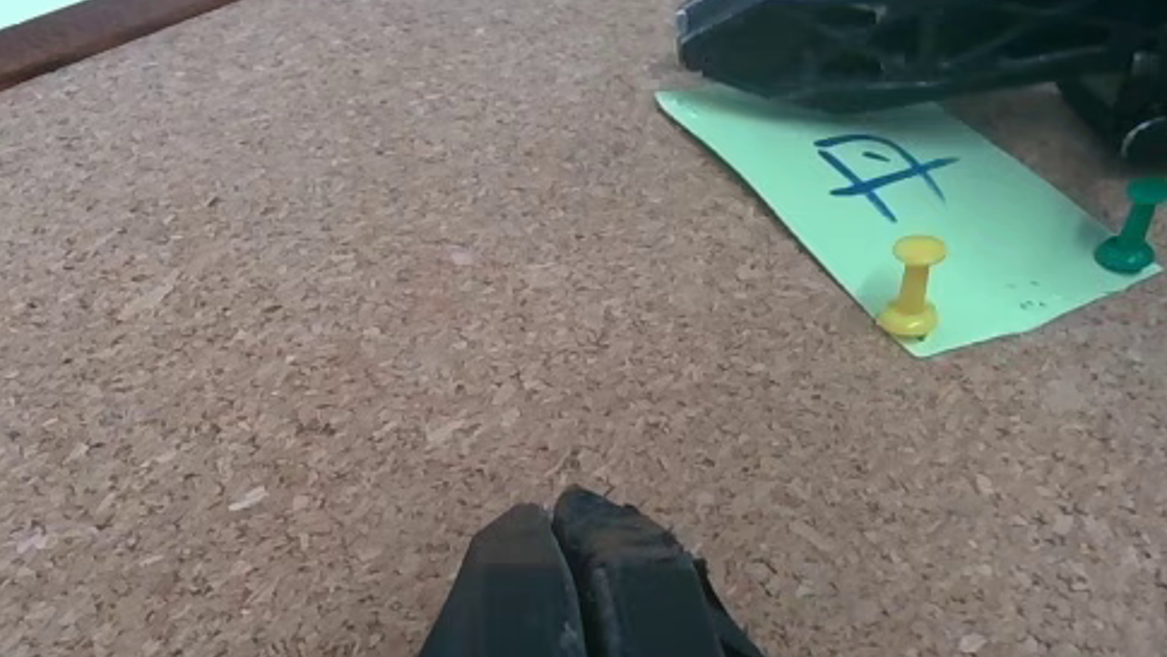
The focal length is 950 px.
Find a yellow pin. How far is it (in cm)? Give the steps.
Location: (910, 316)
Edge pixels: (906, 336), (919, 236)
Size in pixels = √((919 − 906)² + (336 − 236)²) = 101 px
True size ≈ 1.4 cm
Depth = focal length × true size ÷ size in pixels = 950 × 1.4 ÷ 101 = 13.2 cm
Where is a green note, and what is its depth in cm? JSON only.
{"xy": [862, 181], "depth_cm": 16.2}
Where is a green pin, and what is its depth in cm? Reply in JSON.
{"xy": [1124, 253], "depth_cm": 14.7}
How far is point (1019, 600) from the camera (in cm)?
10.6
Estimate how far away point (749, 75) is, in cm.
17.0
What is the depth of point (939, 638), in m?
0.10
